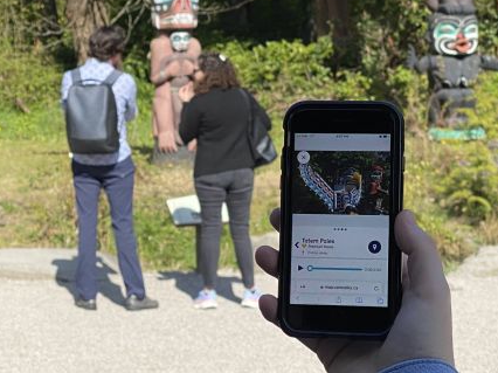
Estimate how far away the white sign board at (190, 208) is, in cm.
573.4
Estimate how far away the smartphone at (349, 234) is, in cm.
134.2
